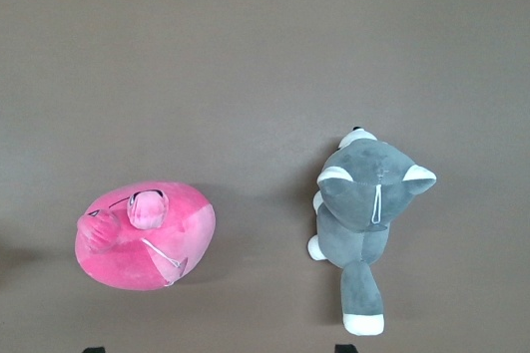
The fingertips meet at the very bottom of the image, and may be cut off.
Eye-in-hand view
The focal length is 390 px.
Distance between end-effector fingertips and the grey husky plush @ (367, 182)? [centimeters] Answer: 33.9
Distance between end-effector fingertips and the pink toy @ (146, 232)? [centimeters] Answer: 30.7
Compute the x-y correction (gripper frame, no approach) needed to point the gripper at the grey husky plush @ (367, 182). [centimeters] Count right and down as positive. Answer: [15.5, -6.0]
